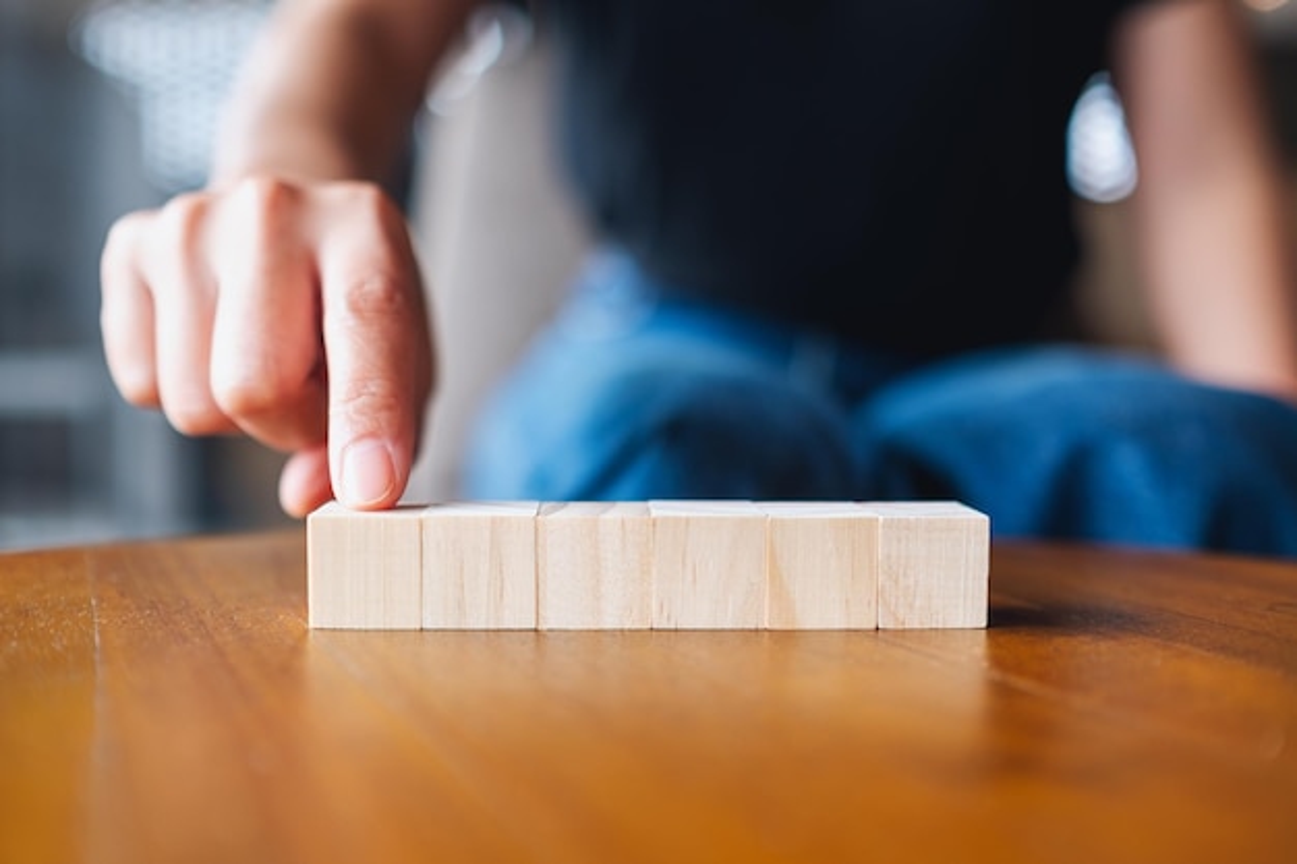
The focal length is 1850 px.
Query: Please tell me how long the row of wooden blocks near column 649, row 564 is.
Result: 14.5 centimeters
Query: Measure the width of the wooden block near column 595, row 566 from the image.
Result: 2.5 centimeters
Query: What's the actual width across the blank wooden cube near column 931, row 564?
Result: 2.4 centimeters
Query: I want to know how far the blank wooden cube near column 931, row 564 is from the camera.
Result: 40.3 centimeters
